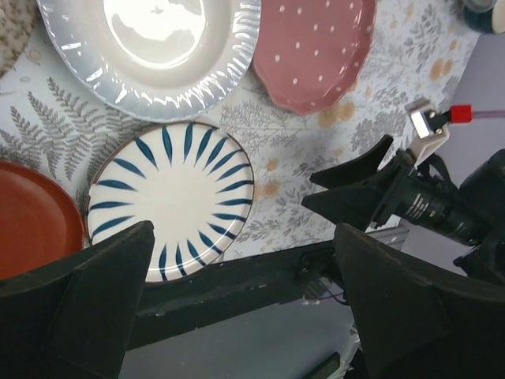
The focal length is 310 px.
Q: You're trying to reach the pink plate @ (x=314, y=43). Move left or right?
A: I'd say right.
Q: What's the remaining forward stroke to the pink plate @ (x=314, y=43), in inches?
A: Estimated 11.8 inches.
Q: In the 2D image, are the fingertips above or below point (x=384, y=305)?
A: In the 2D image, the fingertips are above point (x=384, y=305).
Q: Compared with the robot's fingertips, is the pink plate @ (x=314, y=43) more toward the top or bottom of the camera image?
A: The pink plate @ (x=314, y=43) is closer to the top edge than the robot's fingertips.
